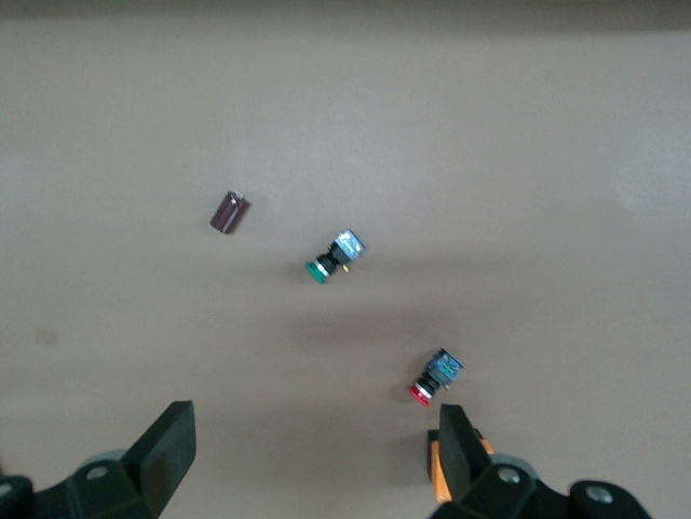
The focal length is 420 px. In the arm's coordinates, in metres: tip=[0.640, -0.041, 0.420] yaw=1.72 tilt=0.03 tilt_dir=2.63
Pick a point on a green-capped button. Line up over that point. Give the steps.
Green-capped button: at (335, 256)
Spot straight below the gripper: (332, 275)
Error right in the picture ≈ 0.004 m
Error up in the picture ≈ 0.029 m
Picture right, in the arm's axes = (cos(yaw), sin(yaw)) = (cos(1.72), sin(1.72)) = (-0.149, 0.989)
Picture up, in the arm's axes = (-sin(yaw), cos(yaw)) = (-0.989, -0.149)
Move = error right * picture right + error up * picture up = 0.004 * (-0.149, 0.989) + 0.029 * (-0.989, -0.149) = (-0.029, 0.000) m
Goal = tip + move = (0.640, -0.041) + (-0.029, 0.000) = (0.611, -0.041) m
Length of the move = sqrt((-0.029)^2 + 0.000^2) = 0.029 m
Already lined up (within 0.02 m)? 0.029 >= 0.02, so no
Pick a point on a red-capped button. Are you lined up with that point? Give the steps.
Red-capped button: at (435, 377)
Spot straight below the gripper: (332, 275)
Error right in the picture ≈ 0.142 m
Error up in the picture ≈ -0.142 m
Picture right, in the arm's axes = (cos(yaw), sin(yaw)) = (cos(1.72), sin(1.72)) = (-0.149, 0.989)
Picture up, in the arm's axes = (-sin(yaw), cos(yaw)) = (-0.989, -0.149)
Move = error right * picture right + error up * picture up = 0.142 * (-0.149, 0.989) + (-0.142) * (-0.989, -0.149) = (0.119, 0.162) m
Goal = tip + move = (0.640, -0.041) + (0.119, 0.162) = (0.759, 0.121) m
Length of the move = sqrt(0.119^2 + 0.162^2) = 0.201 m
Lined up (within 0.02 m)? 0.201 >= 0.02, so no
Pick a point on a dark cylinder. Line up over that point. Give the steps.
Dark cylinder: at (228, 211)
Spot straight below the gripper: (332, 275)
Error right in the picture ≈ -0.134 m
Error up in the picture ≈ 0.090 m
Picture right, in the arm's axes = (cos(yaw), sin(yaw)) = (cos(1.72), sin(1.72)) = (-0.149, 0.989)
Picture up, in the arm's axes = (-sin(yaw), cos(yaw)) = (-0.989, -0.149)
Move = error right * picture right + error up * picture up = -0.134 * (-0.149, 0.989) + 0.090 * (-0.989, -0.149) = (-0.069, -0.146) m
Goal = tip + move = (0.640, -0.041) + (-0.069, -0.146) = (0.571, -0.187) m
Length of the move = sqrt((-0.069)^2 + (-0.146)^2) = 0.161 m
Already lined up (within 0.02 m)? 0.161 >= 0.02, so no
